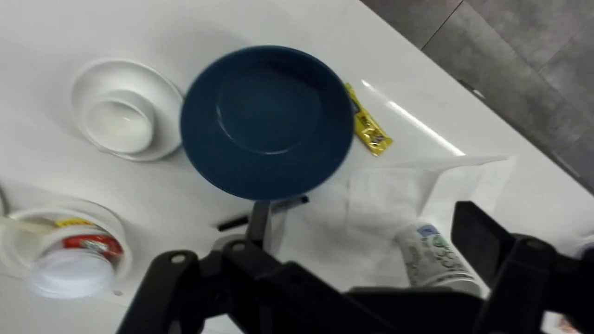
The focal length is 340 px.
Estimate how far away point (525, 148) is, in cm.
46.3
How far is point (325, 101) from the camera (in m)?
0.391
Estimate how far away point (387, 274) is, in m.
0.591
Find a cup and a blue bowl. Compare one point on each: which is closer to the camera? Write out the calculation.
Cup: at (118, 112), depth ~ 35.5 cm
Blue bowl: at (267, 125), depth ~ 41.4 cm
Depths: 35.5 < 41.4
Closer to the camera: cup
